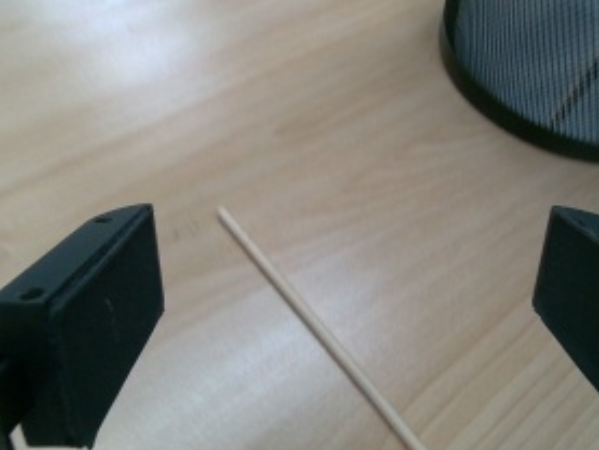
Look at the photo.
[request] At which pixel can you see a thin wooden stick, and how far away, in inches?
[reply] column 338, row 358, 8.3 inches
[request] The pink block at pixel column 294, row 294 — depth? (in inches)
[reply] I don't see the pink block anywhere in the frame.
[request] Need depth of pixel column 59, row 381 from the camera. (in inches)
[reply] 2.7 inches
